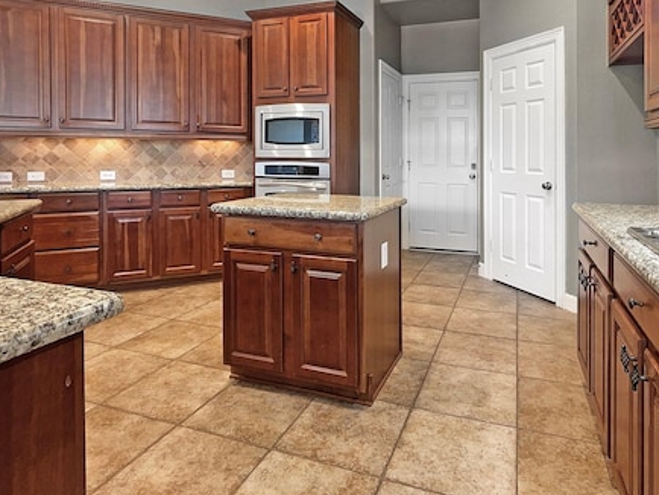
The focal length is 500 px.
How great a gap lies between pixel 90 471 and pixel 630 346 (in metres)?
1.86

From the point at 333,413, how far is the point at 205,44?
384 cm

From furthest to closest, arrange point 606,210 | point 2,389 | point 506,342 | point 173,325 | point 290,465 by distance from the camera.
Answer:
point 173,325, point 506,342, point 606,210, point 290,465, point 2,389

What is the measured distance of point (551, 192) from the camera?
12.2 feet

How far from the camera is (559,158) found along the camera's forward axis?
11.8 ft

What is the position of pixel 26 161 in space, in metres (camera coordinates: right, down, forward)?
(-2.65, -0.76, 4.60)

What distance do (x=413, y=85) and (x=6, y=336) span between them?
5.90 meters

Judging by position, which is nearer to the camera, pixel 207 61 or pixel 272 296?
pixel 272 296

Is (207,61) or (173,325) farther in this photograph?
(207,61)

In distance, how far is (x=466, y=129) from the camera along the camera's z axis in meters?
5.85

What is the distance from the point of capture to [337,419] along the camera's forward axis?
2.20 metres

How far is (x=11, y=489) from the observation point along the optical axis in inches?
29.3

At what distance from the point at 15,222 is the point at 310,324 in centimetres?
153

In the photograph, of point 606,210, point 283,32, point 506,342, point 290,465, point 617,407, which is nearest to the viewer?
point 617,407

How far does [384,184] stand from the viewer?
5.56m

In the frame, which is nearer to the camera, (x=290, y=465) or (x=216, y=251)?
(x=290, y=465)

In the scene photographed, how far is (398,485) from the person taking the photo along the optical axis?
1.74m

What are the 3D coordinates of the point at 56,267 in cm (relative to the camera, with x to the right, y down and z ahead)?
(-218, 16, 422)

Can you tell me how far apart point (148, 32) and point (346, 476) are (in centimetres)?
425

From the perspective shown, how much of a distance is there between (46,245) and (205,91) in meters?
1.92

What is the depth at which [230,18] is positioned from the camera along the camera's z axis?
495cm

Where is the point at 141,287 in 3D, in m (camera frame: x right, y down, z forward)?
(-1.66, 0.36, 4.62)

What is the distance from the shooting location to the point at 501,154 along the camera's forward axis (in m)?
4.29
